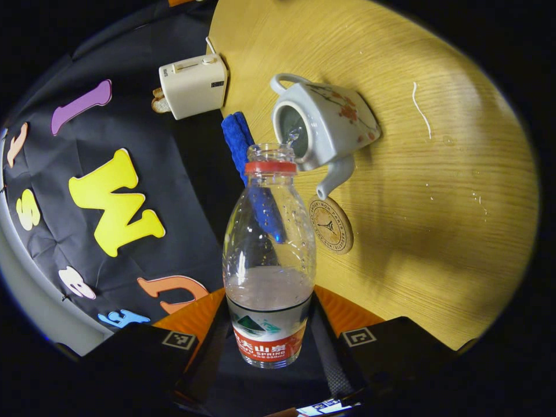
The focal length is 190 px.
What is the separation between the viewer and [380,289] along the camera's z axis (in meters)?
0.183

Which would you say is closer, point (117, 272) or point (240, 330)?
point (240, 330)

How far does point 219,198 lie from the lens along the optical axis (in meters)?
0.536

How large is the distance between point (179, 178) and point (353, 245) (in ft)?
1.609

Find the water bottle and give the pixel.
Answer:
(269, 255)

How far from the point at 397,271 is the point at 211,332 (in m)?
0.176

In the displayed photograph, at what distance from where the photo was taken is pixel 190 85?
272mm

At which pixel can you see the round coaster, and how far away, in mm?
[331,224], 235 mm

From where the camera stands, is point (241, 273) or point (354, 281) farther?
point (354, 281)

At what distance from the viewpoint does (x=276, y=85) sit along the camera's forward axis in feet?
0.334

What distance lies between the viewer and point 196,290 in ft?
1.902

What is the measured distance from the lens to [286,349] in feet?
0.323

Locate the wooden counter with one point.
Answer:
[440, 202]

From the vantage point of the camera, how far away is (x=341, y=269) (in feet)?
0.855

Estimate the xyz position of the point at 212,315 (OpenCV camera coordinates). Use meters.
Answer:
(-0.039, 0.073, 0.089)

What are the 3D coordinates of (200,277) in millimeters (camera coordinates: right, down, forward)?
(-269, 274, 570)

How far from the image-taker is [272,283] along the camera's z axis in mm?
91

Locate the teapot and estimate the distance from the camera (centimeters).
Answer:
[327,124], 8.4 centimeters

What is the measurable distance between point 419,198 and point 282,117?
11.7 centimetres

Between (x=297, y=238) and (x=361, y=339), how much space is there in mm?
68

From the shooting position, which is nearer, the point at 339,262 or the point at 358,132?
the point at 358,132
